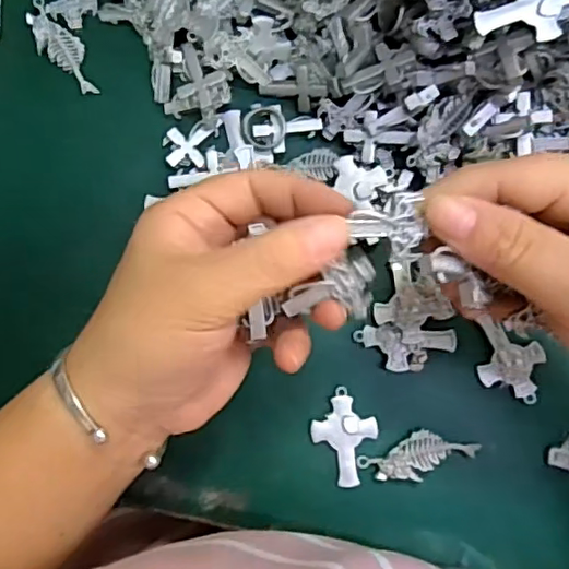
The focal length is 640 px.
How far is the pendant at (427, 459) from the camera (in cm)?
30.6
